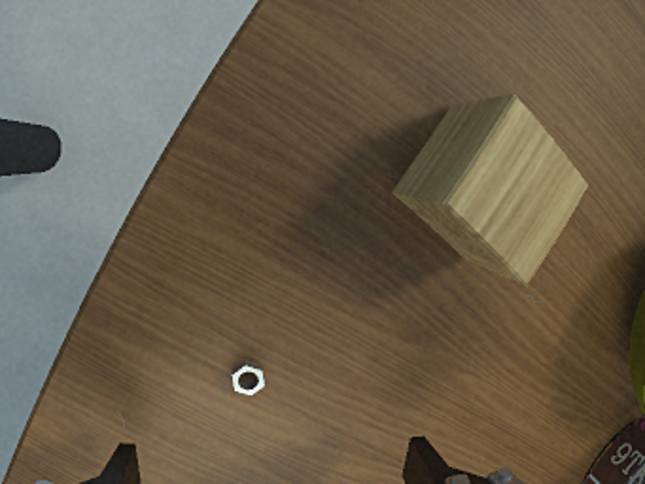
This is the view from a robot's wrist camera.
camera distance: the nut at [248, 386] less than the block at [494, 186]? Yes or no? No
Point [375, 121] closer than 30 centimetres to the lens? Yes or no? Yes
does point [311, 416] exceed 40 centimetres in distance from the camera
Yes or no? No
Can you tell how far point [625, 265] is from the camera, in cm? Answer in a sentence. Along the camera's viewing axis, point [625, 265] is 17.0 centimetres out.
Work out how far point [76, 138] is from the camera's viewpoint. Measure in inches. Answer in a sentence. The distance between the lens and point [76, 138] is 28.0 inches.
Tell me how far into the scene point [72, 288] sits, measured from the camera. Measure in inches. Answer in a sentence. In camera coordinates, point [72, 288] has a depth of 29.7 inches.
